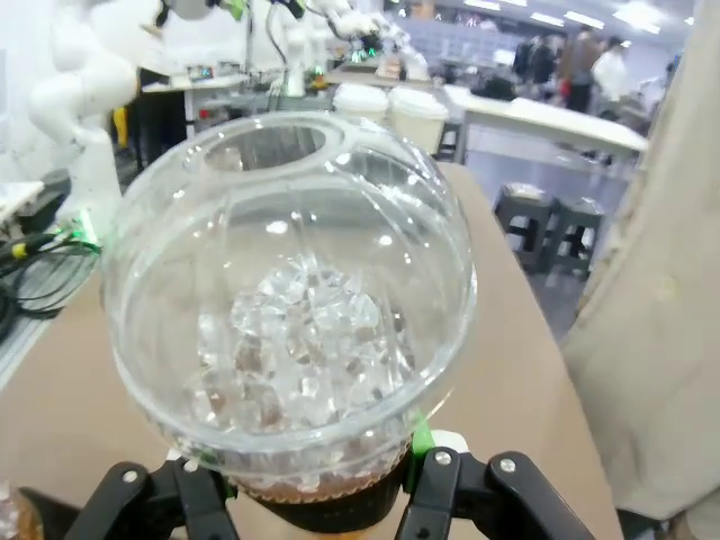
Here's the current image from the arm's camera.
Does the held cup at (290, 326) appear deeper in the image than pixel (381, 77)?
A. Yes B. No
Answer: B
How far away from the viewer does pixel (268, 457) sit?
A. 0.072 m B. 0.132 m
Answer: A
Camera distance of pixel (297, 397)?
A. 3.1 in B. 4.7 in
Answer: A
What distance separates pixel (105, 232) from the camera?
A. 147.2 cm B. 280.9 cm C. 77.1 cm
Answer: C
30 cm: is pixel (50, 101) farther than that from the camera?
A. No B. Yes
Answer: B
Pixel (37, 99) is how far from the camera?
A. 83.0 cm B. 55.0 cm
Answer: B
